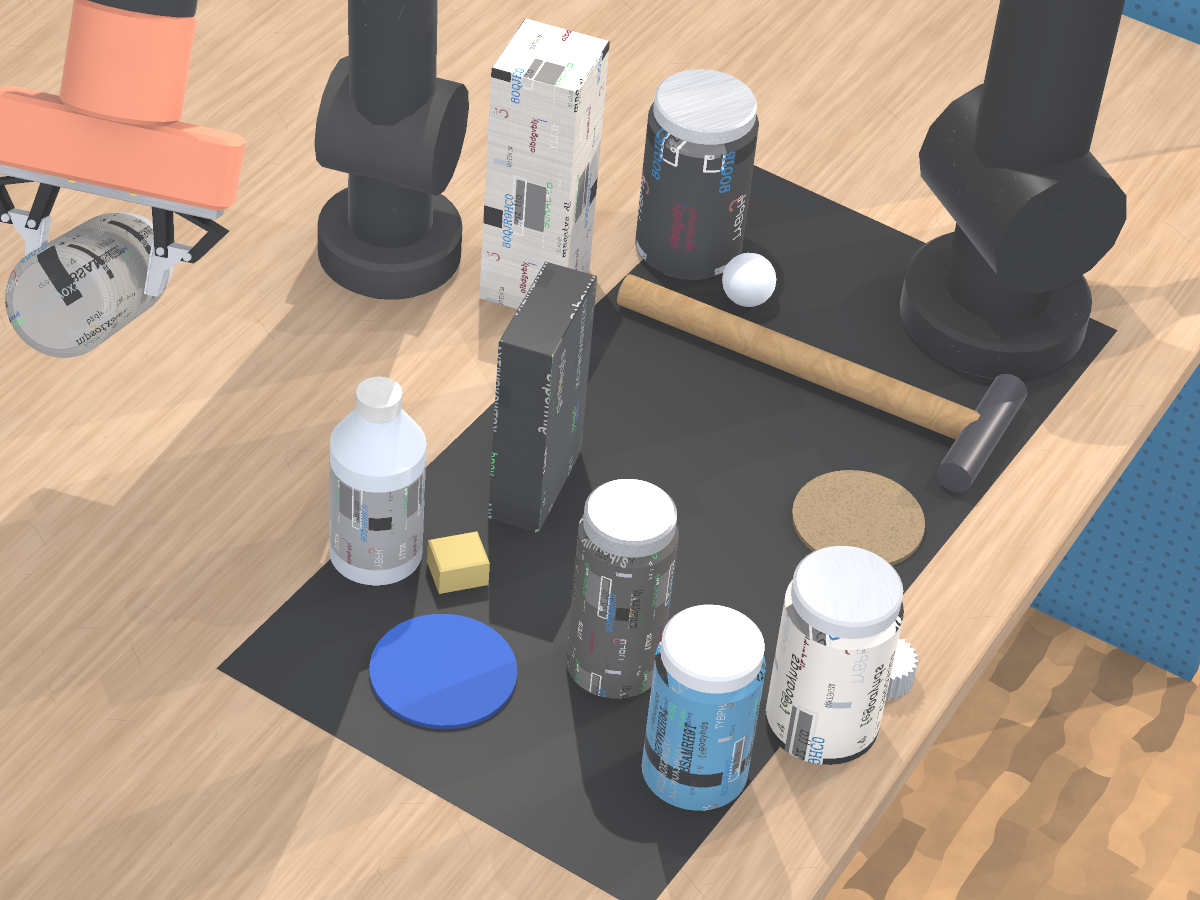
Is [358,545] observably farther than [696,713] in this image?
Yes

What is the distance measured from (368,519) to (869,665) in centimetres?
35.2

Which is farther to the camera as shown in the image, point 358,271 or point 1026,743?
point 1026,743

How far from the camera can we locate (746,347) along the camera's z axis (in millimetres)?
2076

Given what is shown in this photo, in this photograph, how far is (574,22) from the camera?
2.382 metres

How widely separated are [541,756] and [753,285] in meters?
0.467

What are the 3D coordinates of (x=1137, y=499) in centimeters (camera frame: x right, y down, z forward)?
(53.3, 4.9, 277.1)

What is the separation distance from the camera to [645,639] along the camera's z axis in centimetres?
180.1

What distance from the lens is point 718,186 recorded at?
2.082m

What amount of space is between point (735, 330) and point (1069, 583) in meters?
0.927

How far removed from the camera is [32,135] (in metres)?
1.508

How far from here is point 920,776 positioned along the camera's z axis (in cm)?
276.4

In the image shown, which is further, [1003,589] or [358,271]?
[358,271]

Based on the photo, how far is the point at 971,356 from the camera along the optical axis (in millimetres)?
2079

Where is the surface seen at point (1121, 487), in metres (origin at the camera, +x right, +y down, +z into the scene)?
(0.518, 0.037, 2.773)

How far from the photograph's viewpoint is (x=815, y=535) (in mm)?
1957

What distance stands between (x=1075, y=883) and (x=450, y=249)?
3.243 feet
